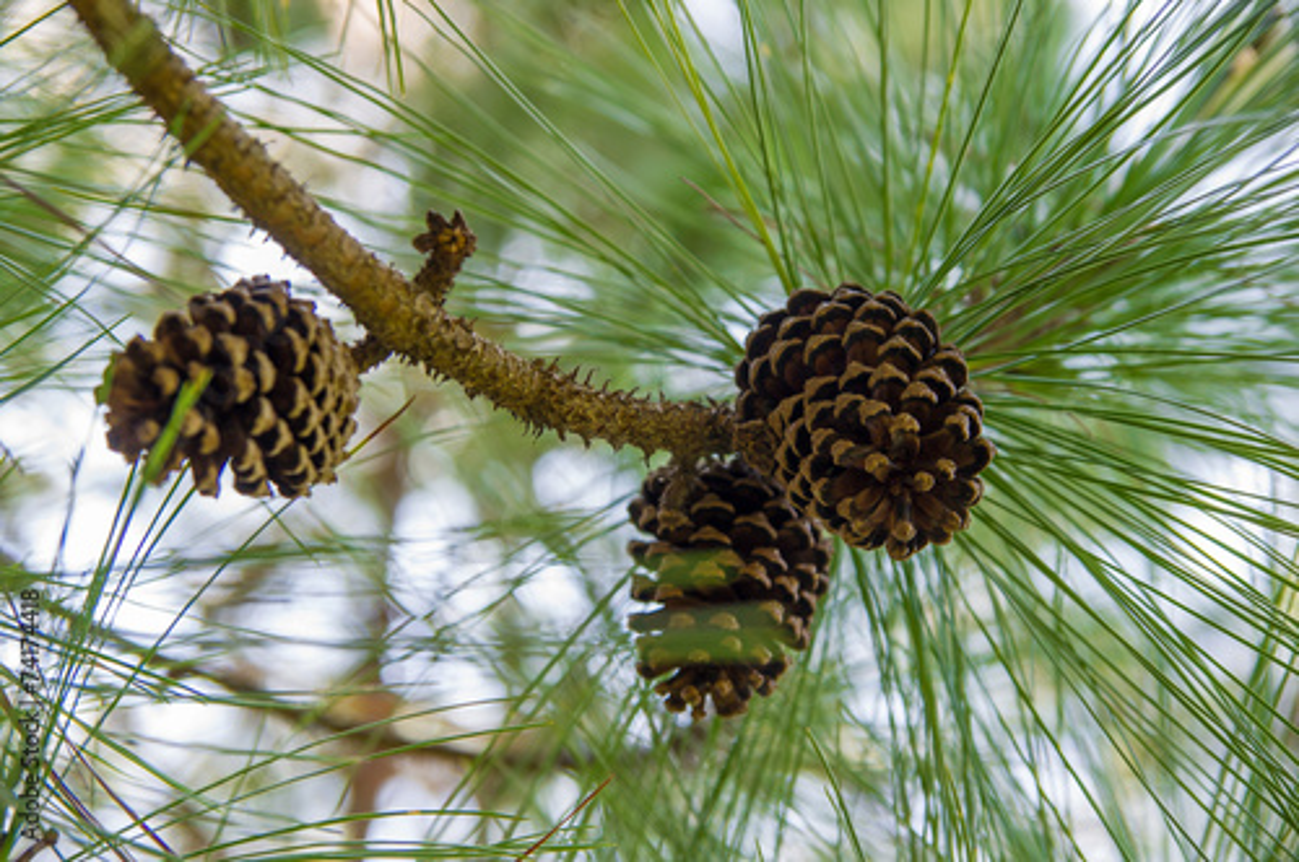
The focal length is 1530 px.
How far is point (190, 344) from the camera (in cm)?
30.8
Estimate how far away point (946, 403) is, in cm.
35.3
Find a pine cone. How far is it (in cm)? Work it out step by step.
Pixel: (863, 419)
Opposite edges: (778, 310), (954, 530)
Apparent size = √((954 - 778)² + (530 - 310)²) = 282 px
True size ≈ 6.6 cm
Depth = focal length × true size / apparent size = 1530 × 6.6 / 282 = 35.8 cm
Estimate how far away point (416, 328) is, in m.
0.342
